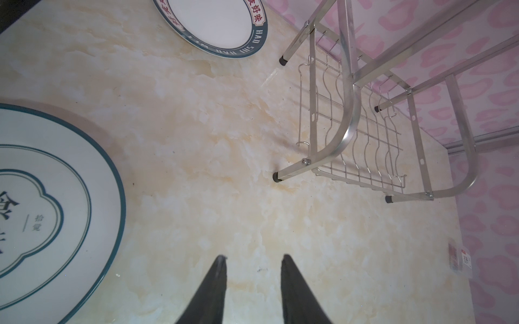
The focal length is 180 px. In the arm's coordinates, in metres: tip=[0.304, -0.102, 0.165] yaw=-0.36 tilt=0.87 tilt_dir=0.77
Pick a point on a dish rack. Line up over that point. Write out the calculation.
Dish rack: pixel (361, 144)
Going straight down, the gripper lands at: (194, 240)
Error right in the picture ≈ 0.366 m
Error up in the picture ≈ 0.183 m
Picture right, in the arm's axes = (cos(yaw), sin(yaw)) = (cos(-0.36), sin(-0.36)) = (0.936, -0.352)
Picture up, in the arm's axes = (-sin(yaw), cos(yaw)) = (0.352, 0.936)
Move = error right × picture right + error up × picture up = 0.366 × (0.936, -0.352) + 0.183 × (0.352, 0.936) = (0.407, 0.042) m
Target = tip + move = (0.304, -0.102) + (0.407, 0.042) = (0.711, -0.060) m
Distance to move = √(0.407² + 0.042²) = 0.409 m
Lined up before moving (within 0.02 m)? 0.409 ≥ 0.02, so no
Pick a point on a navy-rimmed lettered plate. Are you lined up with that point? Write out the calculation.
Navy-rimmed lettered plate: pixel (224, 26)
Going straight down, the gripper lands at: (194, 240)
Error right in the picture ≈ 0.019 m
Error up in the picture ≈ 0.329 m
Picture right, in the arm's axes = (cos(yaw), sin(yaw)) = (cos(-0.36), sin(-0.36)) = (0.936, -0.352)
Picture up, in the arm's axes = (-sin(yaw), cos(yaw)) = (0.352, 0.936)
Move = error right × picture right + error up × picture up = 0.019 × (0.936, -0.352) + 0.329 × (0.352, 0.936) = (0.134, 0.301) m
Target = tip + move = (0.304, -0.102) + (0.134, 0.301) = (0.438, 0.199) m
Distance to move = √(0.134² + 0.301²) = 0.329 m
Lined up (within 0.02 m)? 0.329 ≥ 0.02, so no
